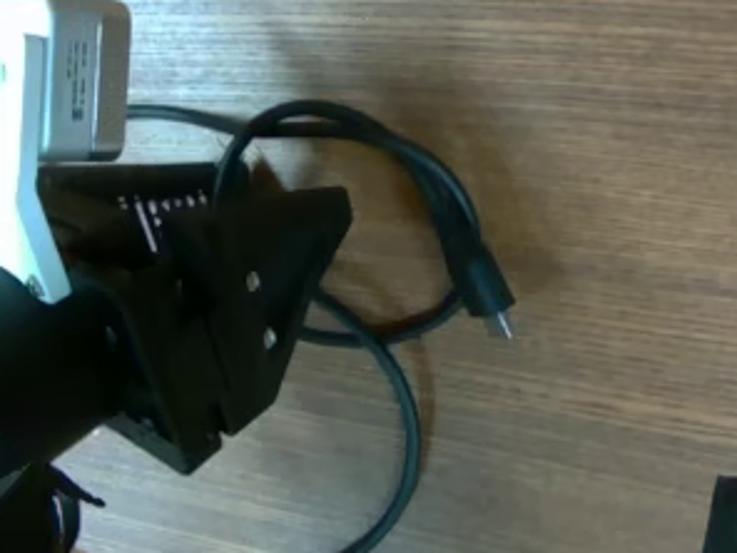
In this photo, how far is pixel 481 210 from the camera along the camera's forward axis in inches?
11.51

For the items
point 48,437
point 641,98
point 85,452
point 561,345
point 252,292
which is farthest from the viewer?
point 85,452

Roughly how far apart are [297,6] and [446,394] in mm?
158

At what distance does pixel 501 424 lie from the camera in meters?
0.304

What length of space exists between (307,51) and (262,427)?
0.152m

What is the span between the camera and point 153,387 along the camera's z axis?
0.687 feet

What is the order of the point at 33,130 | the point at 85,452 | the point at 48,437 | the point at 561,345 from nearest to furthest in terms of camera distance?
the point at 33,130
the point at 48,437
the point at 561,345
the point at 85,452

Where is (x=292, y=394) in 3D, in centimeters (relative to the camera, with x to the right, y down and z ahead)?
(-3.0, 4.7, 33.0)

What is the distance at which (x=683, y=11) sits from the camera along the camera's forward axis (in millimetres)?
259

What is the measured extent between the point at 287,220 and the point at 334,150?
6.7 cm

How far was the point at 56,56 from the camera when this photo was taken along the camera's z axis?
191 millimetres

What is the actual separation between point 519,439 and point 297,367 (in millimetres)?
91

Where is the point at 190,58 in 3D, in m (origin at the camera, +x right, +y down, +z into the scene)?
(-0.071, -0.087, 0.319)

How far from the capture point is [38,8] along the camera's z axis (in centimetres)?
18.7

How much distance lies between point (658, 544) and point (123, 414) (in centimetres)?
19.2

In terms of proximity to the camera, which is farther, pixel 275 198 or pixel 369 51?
pixel 369 51

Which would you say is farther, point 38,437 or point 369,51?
point 369,51

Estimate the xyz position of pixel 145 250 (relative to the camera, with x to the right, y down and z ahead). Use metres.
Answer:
(-0.061, -0.007, 0.223)

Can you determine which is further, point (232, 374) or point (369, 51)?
point (369, 51)

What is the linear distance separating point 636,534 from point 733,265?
4.08 inches

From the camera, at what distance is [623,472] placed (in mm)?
292

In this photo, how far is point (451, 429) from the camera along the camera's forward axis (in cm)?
31.1

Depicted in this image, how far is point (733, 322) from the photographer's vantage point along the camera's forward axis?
27.1 cm
